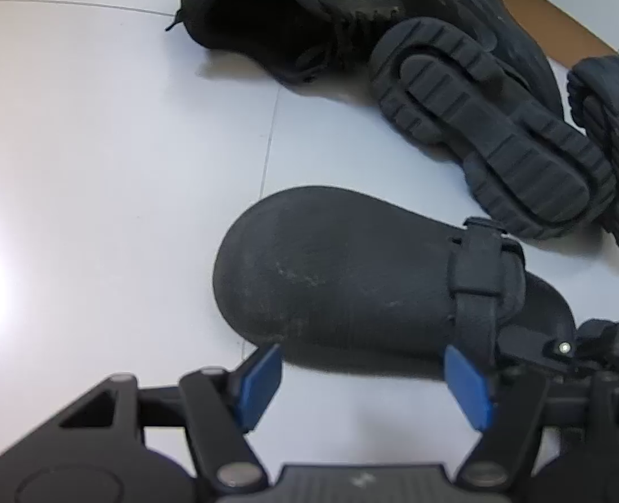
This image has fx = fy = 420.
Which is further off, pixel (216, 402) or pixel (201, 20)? Pixel (201, 20)
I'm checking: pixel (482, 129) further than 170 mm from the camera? Yes
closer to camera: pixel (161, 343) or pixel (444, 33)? Pixel (161, 343)
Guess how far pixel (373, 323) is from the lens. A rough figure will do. 233 mm
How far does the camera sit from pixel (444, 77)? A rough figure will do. 315 mm
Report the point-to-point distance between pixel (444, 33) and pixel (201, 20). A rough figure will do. 199 mm
